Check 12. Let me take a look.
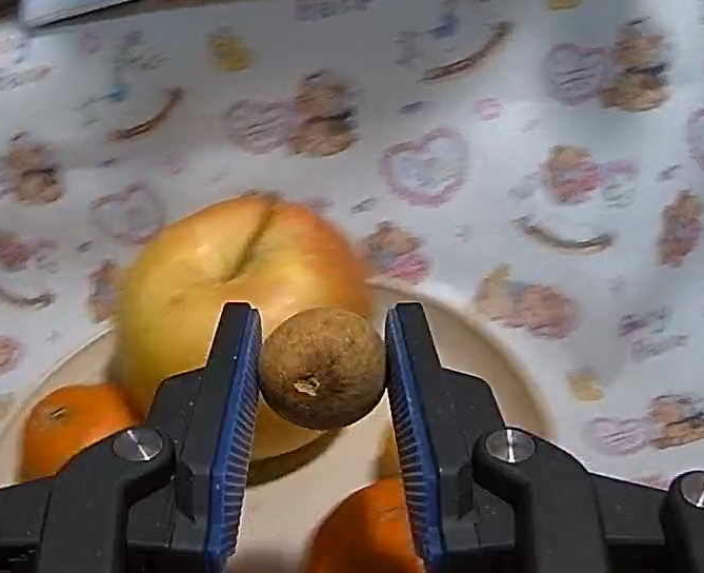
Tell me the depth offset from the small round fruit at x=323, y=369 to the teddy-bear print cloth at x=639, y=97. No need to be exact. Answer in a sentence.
It's 5 in farther away.
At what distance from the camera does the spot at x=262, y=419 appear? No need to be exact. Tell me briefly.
Estimated at 7 in.
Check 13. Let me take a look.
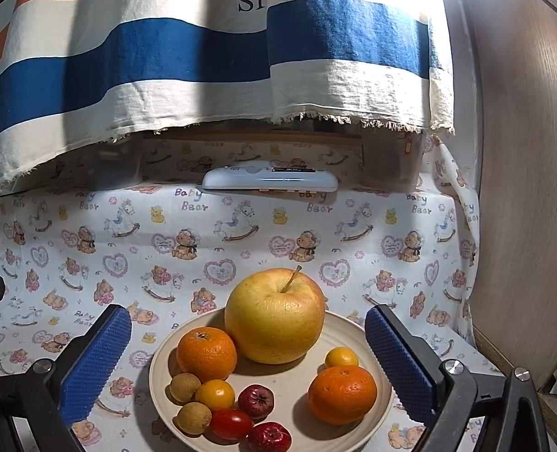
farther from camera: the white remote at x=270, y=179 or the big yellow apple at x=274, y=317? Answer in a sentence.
My answer is the white remote.
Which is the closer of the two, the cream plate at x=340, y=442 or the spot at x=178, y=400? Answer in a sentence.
The nearer one is the cream plate at x=340, y=442.
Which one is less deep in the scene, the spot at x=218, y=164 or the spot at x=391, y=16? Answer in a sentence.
The spot at x=391, y=16 is closer.
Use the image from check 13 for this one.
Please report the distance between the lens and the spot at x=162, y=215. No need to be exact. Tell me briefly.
Looks like 11 in.
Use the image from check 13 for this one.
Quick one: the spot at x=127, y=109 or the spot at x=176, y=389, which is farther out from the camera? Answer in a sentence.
The spot at x=127, y=109 is farther.
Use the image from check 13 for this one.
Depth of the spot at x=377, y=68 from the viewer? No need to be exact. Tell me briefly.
Somewhere near 8 in.
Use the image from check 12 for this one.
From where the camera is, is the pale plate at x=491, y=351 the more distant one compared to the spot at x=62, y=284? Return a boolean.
False
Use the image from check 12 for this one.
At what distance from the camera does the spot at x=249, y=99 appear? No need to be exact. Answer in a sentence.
Its depth is about 10 in.
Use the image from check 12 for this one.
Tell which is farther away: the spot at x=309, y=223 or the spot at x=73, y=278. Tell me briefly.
The spot at x=73, y=278, I'd say.
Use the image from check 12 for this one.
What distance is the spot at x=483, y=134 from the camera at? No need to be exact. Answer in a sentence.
It's about 10 in away.
